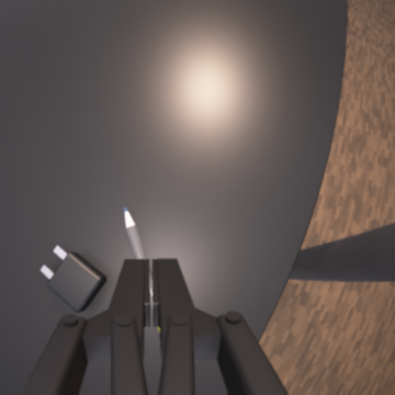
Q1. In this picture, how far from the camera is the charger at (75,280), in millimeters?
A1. Looking through the camera, the charger at (75,280) is about 201 millimeters away.

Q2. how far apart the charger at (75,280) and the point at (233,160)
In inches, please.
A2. distance from the charger at (75,280) to the point at (233,160) is roughly 6.7 inches

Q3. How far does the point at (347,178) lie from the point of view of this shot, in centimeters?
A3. Along the camera's viewing axis, the point at (347,178) is 116.2 centimeters out.

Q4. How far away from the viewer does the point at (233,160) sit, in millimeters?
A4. Relative to the camera, the point at (233,160) sits at a depth of 250 millimeters.

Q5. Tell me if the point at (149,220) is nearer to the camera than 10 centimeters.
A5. no

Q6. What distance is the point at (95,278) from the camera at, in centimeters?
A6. The distance between the lens and the point at (95,278) is 20.3 centimeters.

